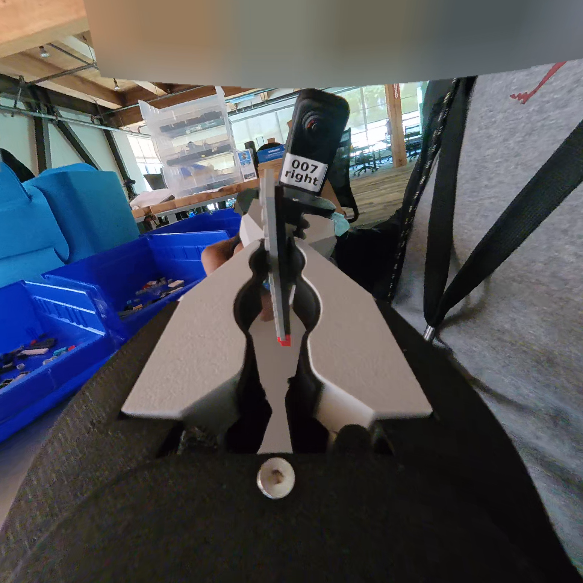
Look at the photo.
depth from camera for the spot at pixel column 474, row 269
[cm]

16.5 cm.

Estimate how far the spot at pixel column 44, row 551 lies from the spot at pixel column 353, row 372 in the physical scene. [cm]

About 6.1 cm apart.

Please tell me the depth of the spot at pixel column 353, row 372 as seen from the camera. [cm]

Around 7.5 cm.

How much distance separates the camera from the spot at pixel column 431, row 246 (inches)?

About 8.2 in.

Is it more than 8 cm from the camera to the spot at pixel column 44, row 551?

no

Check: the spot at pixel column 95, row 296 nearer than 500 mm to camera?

yes

